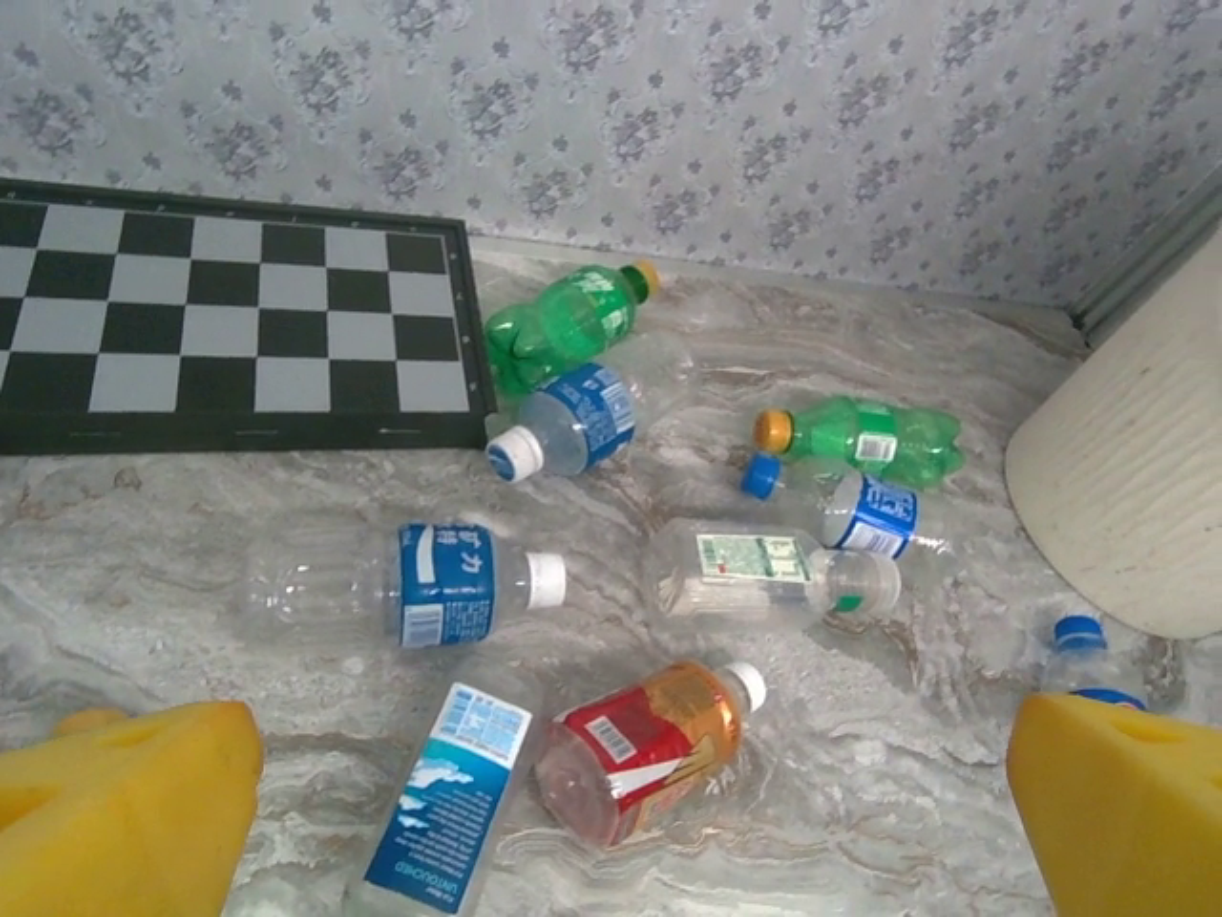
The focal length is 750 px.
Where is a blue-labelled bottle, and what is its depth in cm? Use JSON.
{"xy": [337, 581], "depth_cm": 35.5}
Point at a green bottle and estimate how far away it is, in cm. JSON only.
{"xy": [905, 447], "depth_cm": 54.8}
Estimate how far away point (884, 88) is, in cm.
59.8
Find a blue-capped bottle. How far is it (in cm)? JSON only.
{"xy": [592, 409], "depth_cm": 46.4}
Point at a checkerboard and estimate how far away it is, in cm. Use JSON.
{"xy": [172, 323], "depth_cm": 43.4}
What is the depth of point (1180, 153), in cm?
71.0
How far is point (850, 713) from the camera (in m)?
0.468
